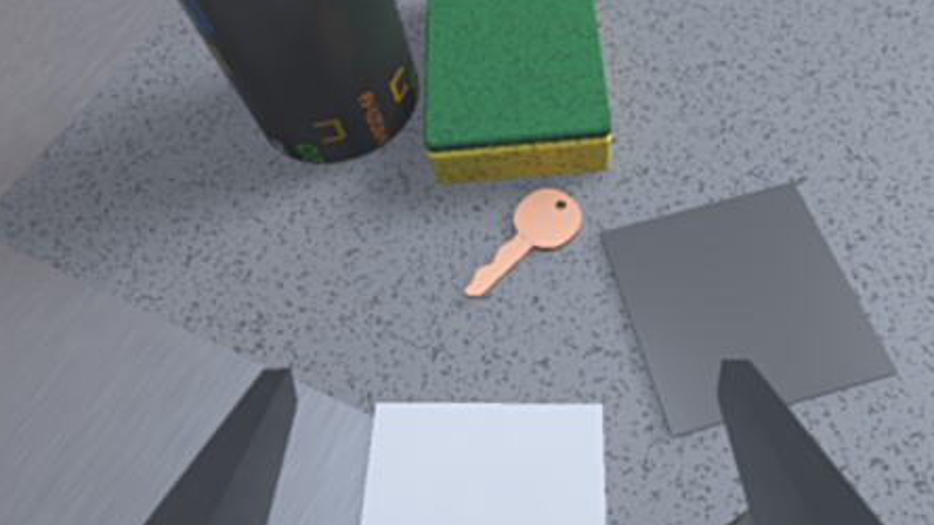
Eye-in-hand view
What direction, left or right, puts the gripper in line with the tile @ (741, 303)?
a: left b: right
b: right
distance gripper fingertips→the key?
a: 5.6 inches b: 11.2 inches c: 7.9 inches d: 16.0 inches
a: 5.6 inches
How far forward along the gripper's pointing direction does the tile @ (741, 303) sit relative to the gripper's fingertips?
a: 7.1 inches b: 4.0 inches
b: 4.0 inches
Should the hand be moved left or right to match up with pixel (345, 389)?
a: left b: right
a: left
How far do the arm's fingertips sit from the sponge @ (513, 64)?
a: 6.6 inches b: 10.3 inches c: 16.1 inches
a: 6.6 inches
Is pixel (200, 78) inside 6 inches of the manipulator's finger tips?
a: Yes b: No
b: No
